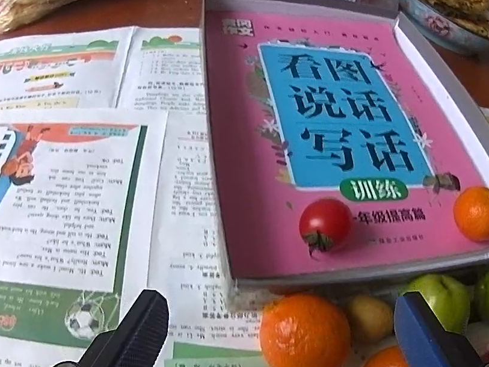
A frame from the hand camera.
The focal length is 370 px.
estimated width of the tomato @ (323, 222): 3.0cm
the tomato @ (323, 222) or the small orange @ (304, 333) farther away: The tomato
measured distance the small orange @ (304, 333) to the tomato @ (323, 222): 6.1cm
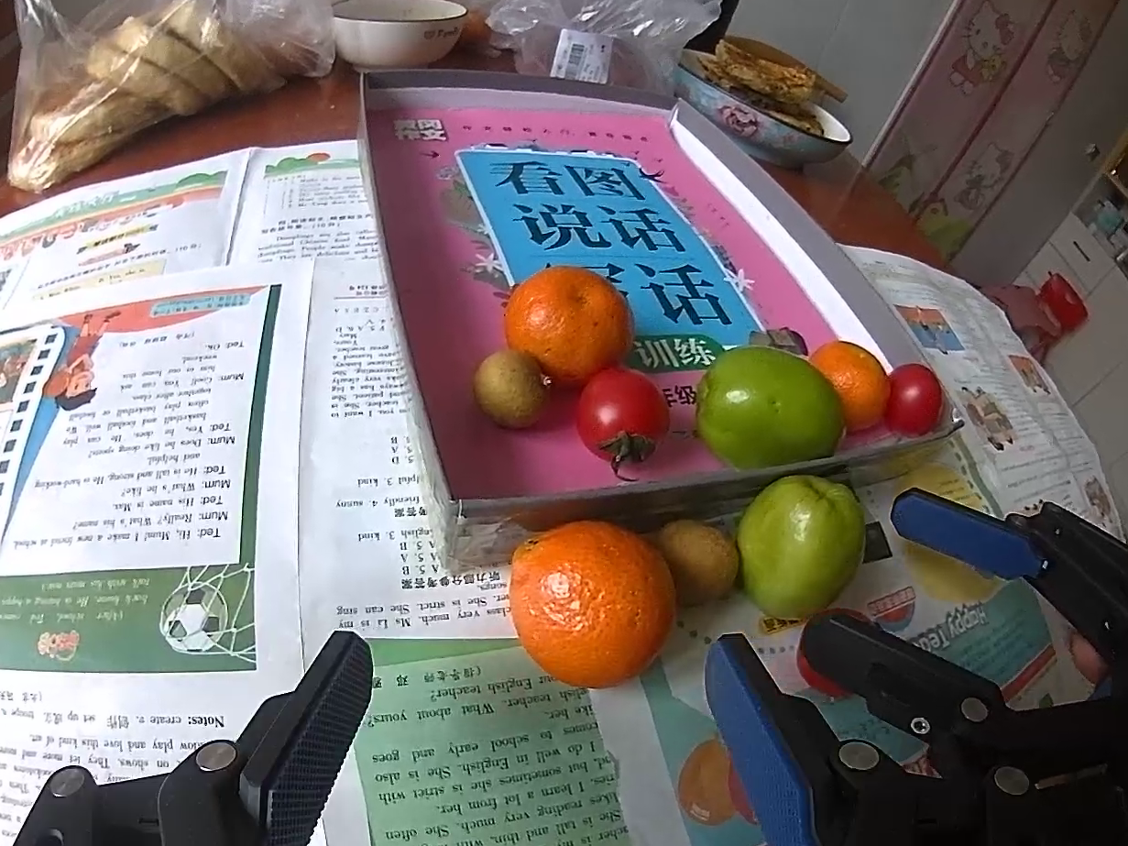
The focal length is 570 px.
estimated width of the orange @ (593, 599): 4.0cm
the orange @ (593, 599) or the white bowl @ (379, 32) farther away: The white bowl
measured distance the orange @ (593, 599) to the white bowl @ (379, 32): 41.1cm
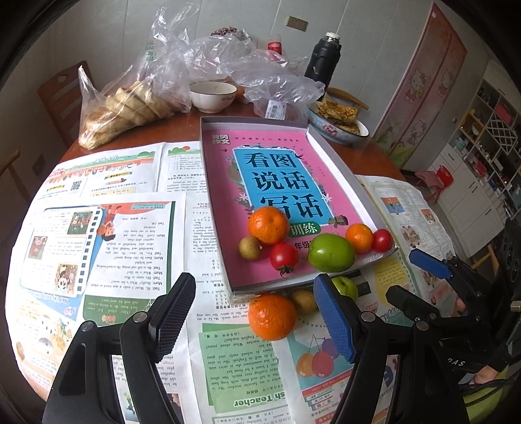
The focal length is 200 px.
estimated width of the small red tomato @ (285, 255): 2.8cm
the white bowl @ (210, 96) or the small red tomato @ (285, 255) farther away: The white bowl
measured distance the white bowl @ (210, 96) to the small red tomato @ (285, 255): 35.5cm
